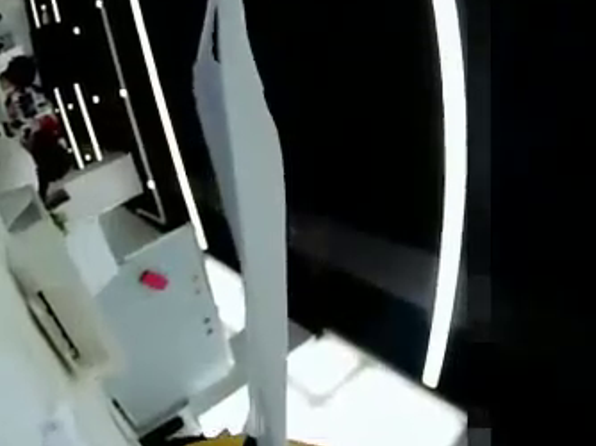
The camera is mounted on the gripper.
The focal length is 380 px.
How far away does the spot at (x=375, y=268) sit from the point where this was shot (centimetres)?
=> roughly 304.1 centimetres
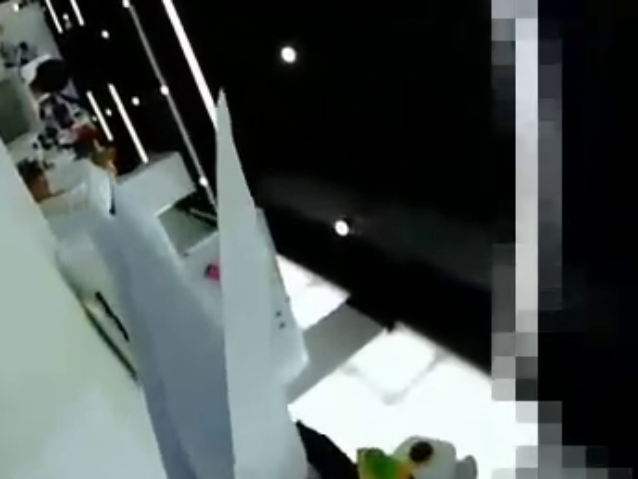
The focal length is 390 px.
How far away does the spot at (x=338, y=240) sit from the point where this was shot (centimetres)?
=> roughly 396.8 centimetres
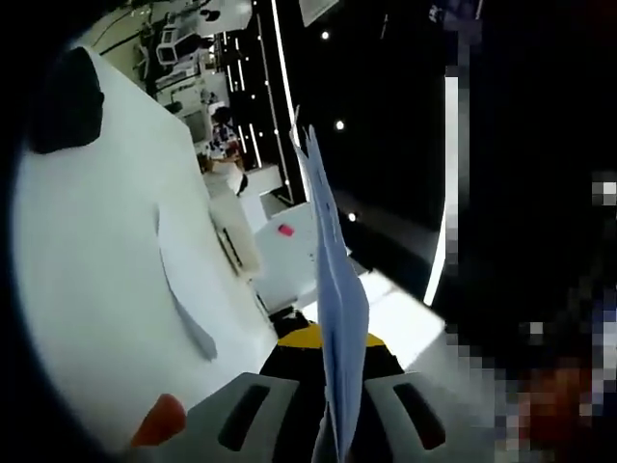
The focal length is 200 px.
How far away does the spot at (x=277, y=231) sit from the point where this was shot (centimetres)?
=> roughly 135.5 centimetres
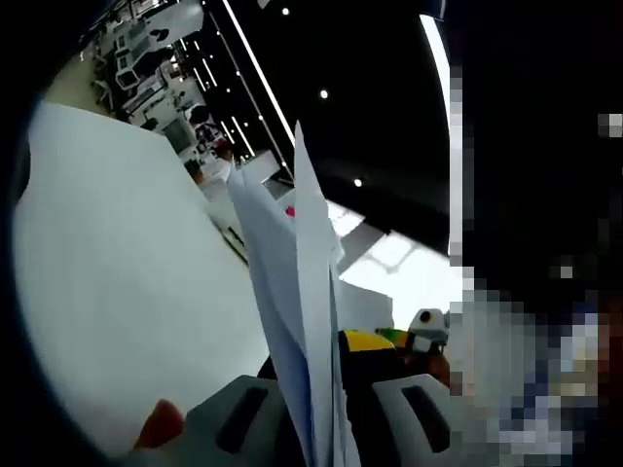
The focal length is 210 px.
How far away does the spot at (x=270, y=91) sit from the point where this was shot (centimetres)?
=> roughly 322.2 centimetres
